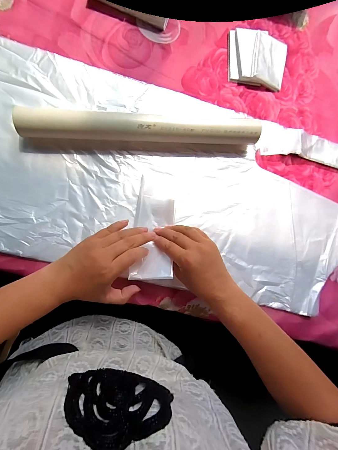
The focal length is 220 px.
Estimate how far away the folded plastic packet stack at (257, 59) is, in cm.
37.7
